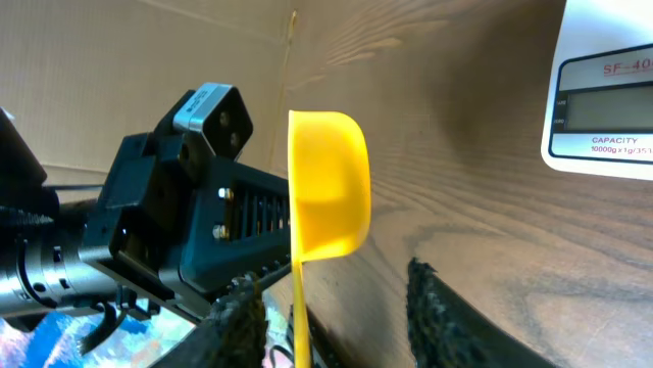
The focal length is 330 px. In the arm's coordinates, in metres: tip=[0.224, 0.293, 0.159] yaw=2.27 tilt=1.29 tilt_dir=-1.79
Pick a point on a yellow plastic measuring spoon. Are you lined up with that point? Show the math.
Yellow plastic measuring spoon: pixel (328, 148)
Going straight down, the gripper lands at: (642, 320)
Offset right in the image ≈ -0.009 m
Offset up in the image ≈ 0.059 m
Image right, in the arm's axes = (cos(yaw), sin(yaw)) = (cos(2.27), sin(2.27)) = (-0.644, 0.765)
Image up, in the arm's axes = (-sin(yaw), cos(yaw)) = (-0.765, -0.644)
Move = offset right · image right + offset up · image up = -0.009 · (-0.644, 0.765) + 0.059 · (-0.765, -0.644) = (-0.039, -0.045) m
New position = tip + move = (0.224, 0.293) + (-0.039, -0.045) = (0.185, 0.248) m
Distance to move = √((-0.039)² + (-0.045)²) = 0.060 m
Lined up (within 0.02 m)? 0.060 ≥ 0.02, so no
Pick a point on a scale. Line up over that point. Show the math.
Scale: pixel (597, 137)
Going straight down, the gripper lands at: (642, 320)
Offset right in the image ≈ 0.020 m (measured in the arm's xy plane; from this camera angle, the point appears left of the landing spot)
Offset up in the image ≈ 0.088 m
Image right, in the arm's axes = (cos(yaw), sin(yaw)) = (cos(2.27), sin(2.27)) = (-0.644, 0.765)
Image up, in the arm's axes = (-sin(yaw), cos(yaw)) = (-0.765, -0.644)
Move = offset right · image right + offset up · image up = 0.020 · (-0.644, 0.765) + 0.088 · (-0.765, -0.644) = (-0.080, -0.041) m
New position = tip + move = (0.224, 0.293) + (-0.080, -0.041) = (0.144, 0.252) m
Distance to move = √((-0.080)² + (-0.041)²) = 0.090 m
Lined up already (within 0.02 m)? 0.090 ≥ 0.02, so no
